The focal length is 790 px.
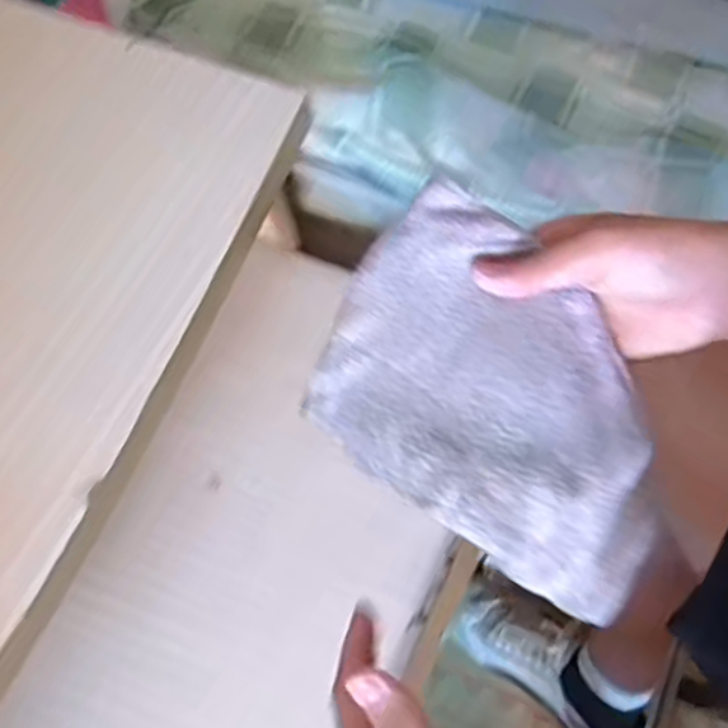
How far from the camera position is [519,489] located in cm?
37.2

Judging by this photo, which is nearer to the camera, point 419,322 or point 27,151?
point 419,322

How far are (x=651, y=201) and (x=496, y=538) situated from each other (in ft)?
1.350

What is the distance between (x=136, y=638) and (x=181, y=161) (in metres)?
0.353

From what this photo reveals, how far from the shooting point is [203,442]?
716mm

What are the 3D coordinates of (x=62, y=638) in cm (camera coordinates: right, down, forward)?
(-21.5, 20.2, 61.9)

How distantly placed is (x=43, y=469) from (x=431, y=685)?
657 mm

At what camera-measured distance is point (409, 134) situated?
73.9 centimetres

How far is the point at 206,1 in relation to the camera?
85.1cm

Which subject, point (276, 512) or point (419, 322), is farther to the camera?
point (276, 512)

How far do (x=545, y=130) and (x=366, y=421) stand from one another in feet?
1.400

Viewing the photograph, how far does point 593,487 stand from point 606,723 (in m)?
0.615

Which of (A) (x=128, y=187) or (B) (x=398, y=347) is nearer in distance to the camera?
(B) (x=398, y=347)

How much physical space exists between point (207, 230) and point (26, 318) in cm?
13.2

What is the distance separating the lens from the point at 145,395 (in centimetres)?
57.4

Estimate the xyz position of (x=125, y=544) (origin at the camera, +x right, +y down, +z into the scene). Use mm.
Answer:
(-181, 142, 656)

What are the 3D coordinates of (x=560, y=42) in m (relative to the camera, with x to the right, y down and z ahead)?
(0.189, -0.305, 0.740)

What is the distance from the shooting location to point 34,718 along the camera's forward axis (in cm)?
60.4

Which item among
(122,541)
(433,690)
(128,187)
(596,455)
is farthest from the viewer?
(433,690)

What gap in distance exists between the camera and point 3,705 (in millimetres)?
604

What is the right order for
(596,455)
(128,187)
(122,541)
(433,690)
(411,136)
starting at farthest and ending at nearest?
1. (433,690)
2. (411,136)
3. (122,541)
4. (128,187)
5. (596,455)

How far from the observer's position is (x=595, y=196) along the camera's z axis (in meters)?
0.682

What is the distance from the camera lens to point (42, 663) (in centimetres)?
61.4
